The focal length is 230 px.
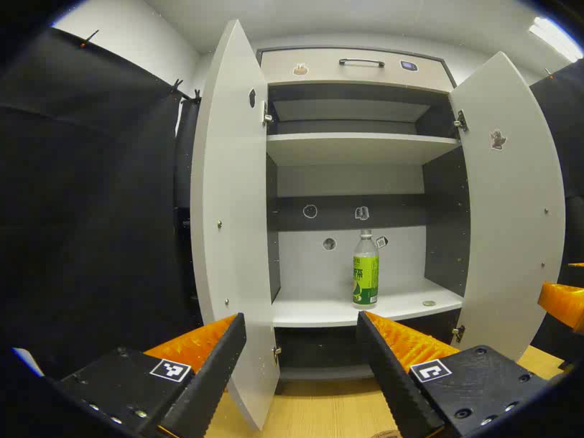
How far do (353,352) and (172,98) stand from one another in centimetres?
144.8

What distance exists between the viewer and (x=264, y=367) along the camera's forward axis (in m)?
0.330

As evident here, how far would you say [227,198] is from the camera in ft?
0.876

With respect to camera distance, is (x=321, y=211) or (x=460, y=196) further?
(x=321, y=211)

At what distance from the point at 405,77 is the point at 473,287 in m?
0.597

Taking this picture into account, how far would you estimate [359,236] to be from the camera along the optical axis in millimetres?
688

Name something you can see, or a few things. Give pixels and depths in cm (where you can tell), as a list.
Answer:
- cabinet (358, 190): 68.9 cm
- bottle (365, 270): 48.9 cm
- wooden counter (312, 413)

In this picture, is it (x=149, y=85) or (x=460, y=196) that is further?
(x=149, y=85)

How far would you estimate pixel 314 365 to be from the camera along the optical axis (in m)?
0.485

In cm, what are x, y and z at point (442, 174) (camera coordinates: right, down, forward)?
(42.1, -14.1, 53.1)

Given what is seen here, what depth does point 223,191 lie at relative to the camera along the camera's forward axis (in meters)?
0.255

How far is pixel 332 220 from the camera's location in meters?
0.693

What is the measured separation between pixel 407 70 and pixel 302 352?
923mm

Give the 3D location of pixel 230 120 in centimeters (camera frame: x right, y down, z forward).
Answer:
(-8.2, -14.6, 26.8)

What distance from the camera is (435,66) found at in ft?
1.313

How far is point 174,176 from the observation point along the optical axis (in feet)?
3.400

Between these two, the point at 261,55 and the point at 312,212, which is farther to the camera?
the point at 312,212

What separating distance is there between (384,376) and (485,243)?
1.471 feet
